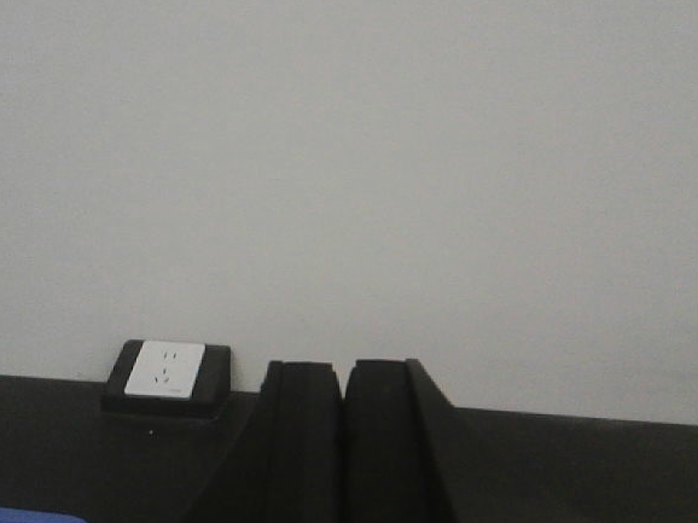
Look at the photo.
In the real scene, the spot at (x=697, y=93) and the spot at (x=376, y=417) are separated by 81.8 cm, point to point.
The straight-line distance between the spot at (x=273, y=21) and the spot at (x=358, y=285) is 36.0 cm.
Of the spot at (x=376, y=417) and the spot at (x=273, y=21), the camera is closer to the spot at (x=376, y=417).
